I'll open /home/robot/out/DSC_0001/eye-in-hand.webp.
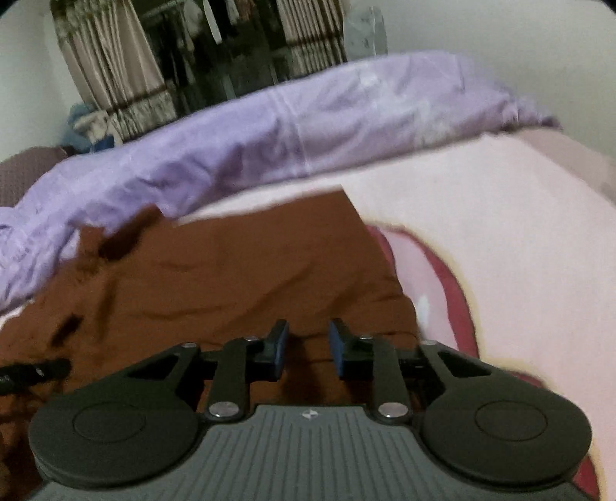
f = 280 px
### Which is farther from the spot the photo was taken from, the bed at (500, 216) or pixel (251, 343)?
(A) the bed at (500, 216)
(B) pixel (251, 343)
(A) the bed at (500, 216)

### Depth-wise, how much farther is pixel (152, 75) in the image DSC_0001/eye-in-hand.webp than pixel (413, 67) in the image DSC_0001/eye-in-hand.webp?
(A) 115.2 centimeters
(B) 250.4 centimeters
(A) 115.2 centimeters

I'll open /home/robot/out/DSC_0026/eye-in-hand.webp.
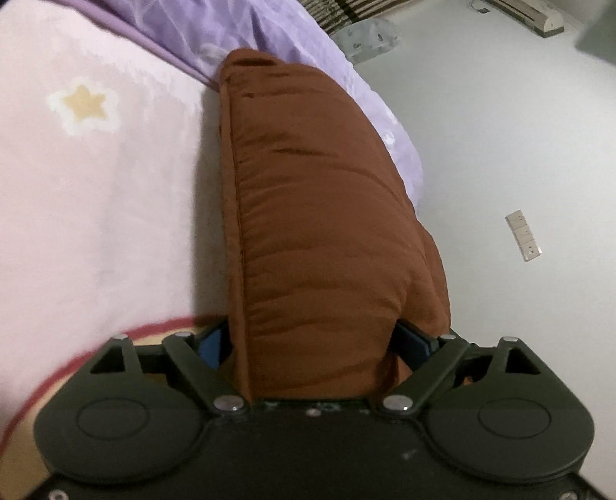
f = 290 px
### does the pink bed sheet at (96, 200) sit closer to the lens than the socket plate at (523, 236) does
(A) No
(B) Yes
(B) Yes

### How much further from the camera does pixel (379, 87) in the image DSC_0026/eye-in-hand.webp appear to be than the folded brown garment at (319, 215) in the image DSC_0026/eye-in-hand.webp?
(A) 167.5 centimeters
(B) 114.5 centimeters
(A) 167.5 centimeters

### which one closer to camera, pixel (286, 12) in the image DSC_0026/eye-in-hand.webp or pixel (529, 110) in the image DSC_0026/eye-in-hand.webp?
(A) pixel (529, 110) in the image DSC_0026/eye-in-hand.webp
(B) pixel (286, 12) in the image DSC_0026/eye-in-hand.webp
(B) pixel (286, 12) in the image DSC_0026/eye-in-hand.webp

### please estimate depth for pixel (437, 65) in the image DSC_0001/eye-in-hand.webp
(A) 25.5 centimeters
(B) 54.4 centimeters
(B) 54.4 centimeters

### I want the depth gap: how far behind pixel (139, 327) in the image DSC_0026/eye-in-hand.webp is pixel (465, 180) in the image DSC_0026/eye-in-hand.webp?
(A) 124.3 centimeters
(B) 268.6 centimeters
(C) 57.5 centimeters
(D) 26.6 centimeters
(A) 124.3 centimeters

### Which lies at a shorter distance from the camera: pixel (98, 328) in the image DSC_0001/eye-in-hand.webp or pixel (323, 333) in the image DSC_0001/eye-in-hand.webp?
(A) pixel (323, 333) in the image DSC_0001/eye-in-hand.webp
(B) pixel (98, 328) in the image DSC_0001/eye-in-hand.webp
(A) pixel (323, 333) in the image DSC_0001/eye-in-hand.webp

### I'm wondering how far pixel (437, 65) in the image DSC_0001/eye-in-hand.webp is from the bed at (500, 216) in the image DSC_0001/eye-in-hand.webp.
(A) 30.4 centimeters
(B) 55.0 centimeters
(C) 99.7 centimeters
(B) 55.0 centimeters

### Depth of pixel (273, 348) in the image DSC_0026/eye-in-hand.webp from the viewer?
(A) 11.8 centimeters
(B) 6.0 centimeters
(A) 11.8 centimeters

